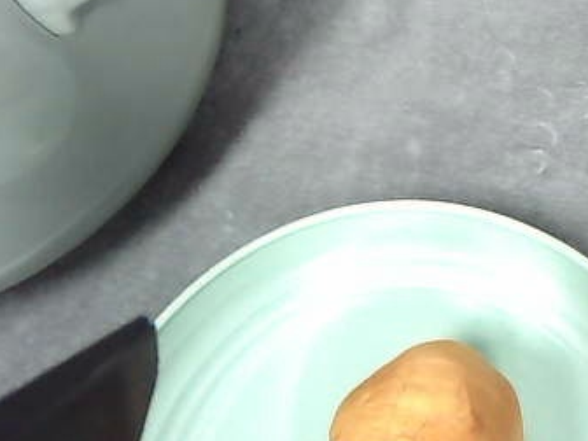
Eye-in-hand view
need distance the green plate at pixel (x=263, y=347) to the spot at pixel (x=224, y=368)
0.6 in
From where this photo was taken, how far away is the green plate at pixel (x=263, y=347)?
11.2 in
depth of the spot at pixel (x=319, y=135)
12.7 in
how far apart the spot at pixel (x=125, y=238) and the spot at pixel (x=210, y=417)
3.4 in
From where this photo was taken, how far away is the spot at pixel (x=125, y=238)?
13.1 in
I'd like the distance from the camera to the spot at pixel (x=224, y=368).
11.2 in
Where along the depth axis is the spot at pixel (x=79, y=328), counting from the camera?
12.7 in
